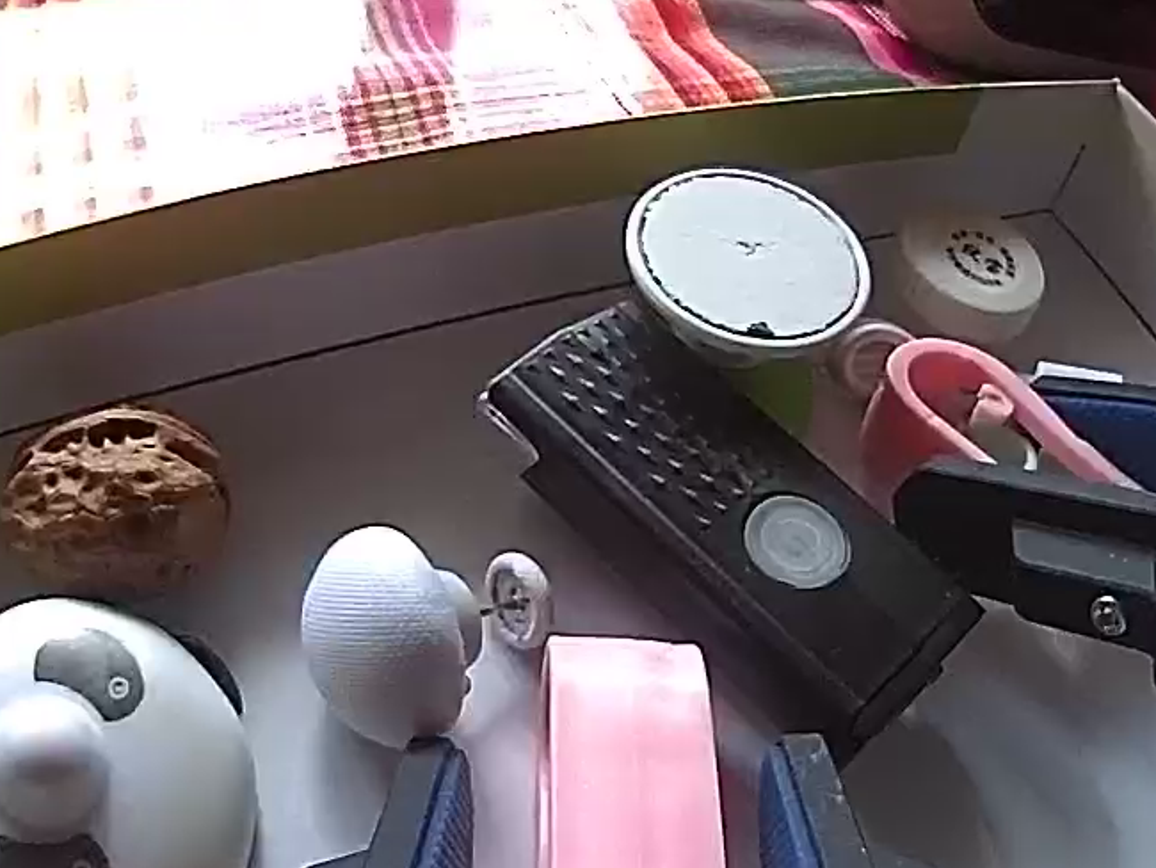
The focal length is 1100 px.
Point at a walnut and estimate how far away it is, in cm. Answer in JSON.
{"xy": [111, 497], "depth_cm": 11.8}
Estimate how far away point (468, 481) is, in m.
0.154
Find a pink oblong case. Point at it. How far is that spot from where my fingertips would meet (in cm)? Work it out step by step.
Where the fingertips would meet: at (608, 776), depth ~ 13.1 cm
Pink oblong case: at (625, 787), depth ~ 10.8 cm
Forward = object depth - fingertip depth = 10.8 - 13.1 = -2.3 cm
Right of the fingertips ~ 0.2 cm
Down from the fingertips ~ -0.5 cm
Distance = sqrt(forward**2 + right**2 + down**2) = sqrt((-2.3)**2 + 0.2**2 + (-0.5)**2) = 2.4 cm
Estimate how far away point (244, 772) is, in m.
0.119
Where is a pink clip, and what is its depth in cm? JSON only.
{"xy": [931, 393], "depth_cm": 15.5}
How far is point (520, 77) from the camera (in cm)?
21.5
